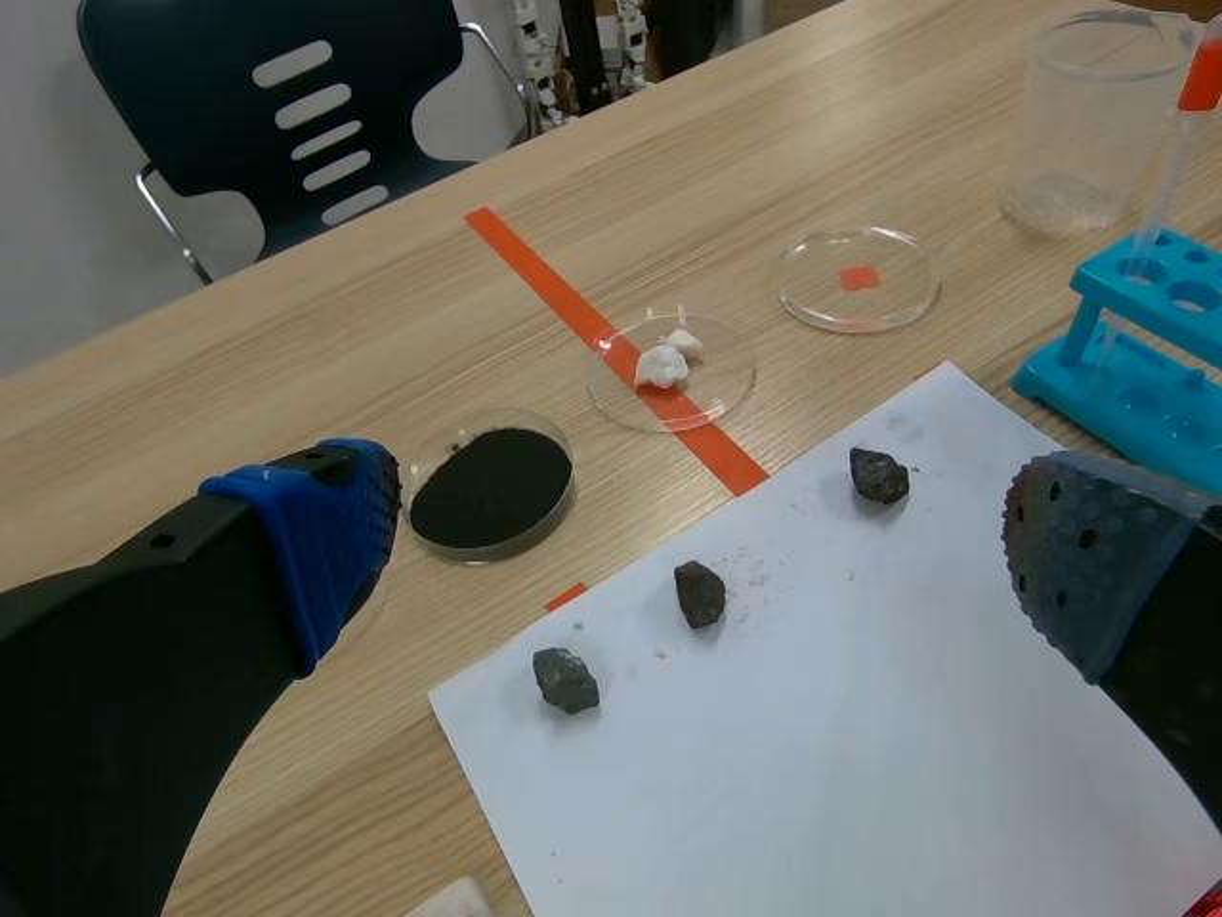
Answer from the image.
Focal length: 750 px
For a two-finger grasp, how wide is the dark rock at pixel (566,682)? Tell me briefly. Just about 2.0 cm.
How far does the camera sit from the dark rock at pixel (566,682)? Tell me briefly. Roughly 28.5 cm.
